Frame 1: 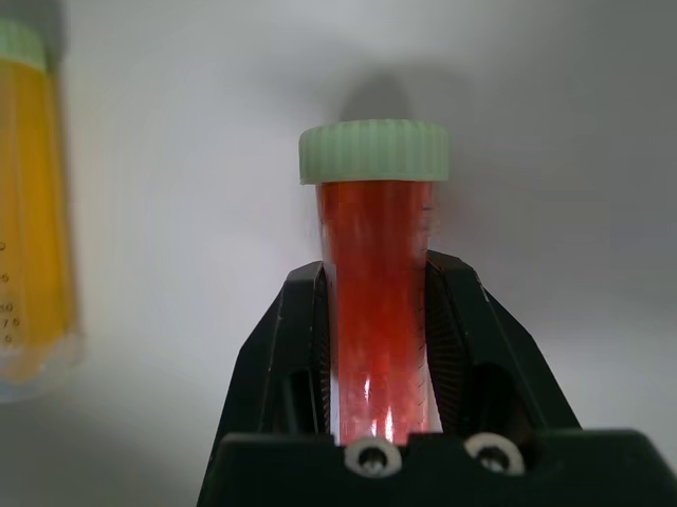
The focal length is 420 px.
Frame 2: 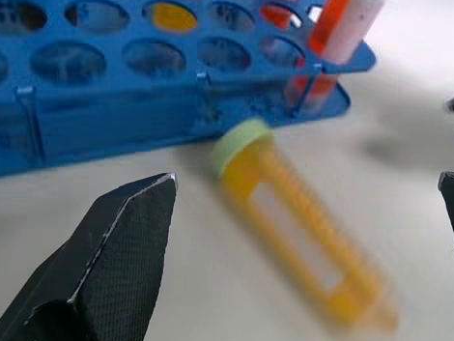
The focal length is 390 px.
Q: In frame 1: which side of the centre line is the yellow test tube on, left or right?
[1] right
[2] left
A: 2
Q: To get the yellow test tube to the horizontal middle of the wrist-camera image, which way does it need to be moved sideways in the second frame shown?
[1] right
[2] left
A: 2
